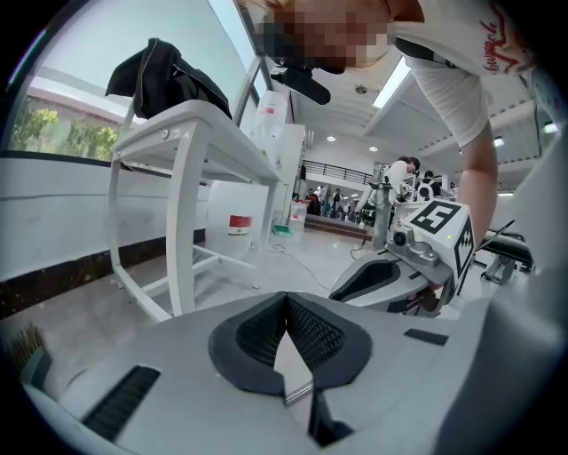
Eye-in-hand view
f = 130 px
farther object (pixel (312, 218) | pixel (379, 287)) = pixel (312, 218)
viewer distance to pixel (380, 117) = 7 ft
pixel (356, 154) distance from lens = 13 ft
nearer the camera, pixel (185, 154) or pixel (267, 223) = pixel (185, 154)
